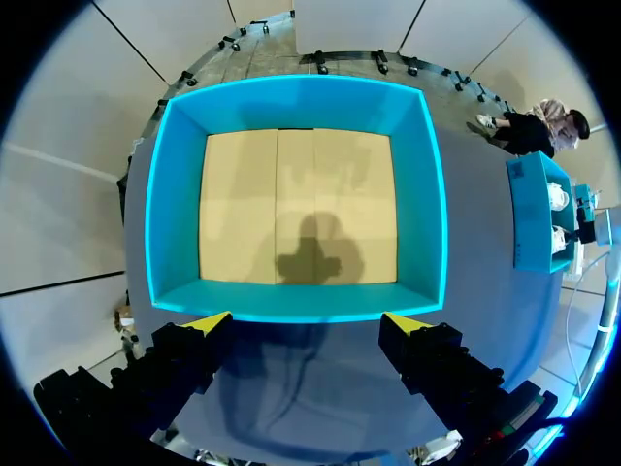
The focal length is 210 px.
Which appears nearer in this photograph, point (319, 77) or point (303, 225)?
point (319, 77)

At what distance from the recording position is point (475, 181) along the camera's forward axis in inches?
13.64

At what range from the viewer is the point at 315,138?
1.109ft

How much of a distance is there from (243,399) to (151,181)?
18.31 inches

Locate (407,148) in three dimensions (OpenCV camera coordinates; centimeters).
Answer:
(15.7, -14.3, 27.8)

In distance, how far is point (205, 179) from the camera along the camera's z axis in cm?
33.7

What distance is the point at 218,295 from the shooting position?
256 mm

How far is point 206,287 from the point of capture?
0.287m

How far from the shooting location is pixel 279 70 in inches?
45.09

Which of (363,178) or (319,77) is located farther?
(363,178)

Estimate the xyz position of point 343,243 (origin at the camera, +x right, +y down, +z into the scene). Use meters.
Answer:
(0.059, 0.009, 0.339)

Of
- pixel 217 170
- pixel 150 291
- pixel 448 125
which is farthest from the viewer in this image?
pixel 448 125

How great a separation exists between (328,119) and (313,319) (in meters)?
0.305

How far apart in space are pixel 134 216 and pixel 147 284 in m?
0.158

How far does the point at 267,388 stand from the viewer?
1.121 feet

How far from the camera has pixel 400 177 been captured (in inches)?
12.45

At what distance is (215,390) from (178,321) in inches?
7.37

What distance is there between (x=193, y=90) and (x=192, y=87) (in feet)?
0.145

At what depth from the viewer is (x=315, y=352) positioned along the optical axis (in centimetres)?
34.3

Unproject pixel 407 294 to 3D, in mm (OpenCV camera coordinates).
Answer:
(140, 81, 261)

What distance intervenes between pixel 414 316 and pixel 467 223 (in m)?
0.228

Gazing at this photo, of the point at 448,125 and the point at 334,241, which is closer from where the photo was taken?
the point at 334,241

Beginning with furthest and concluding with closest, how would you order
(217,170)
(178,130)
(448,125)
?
(448,125) > (217,170) > (178,130)
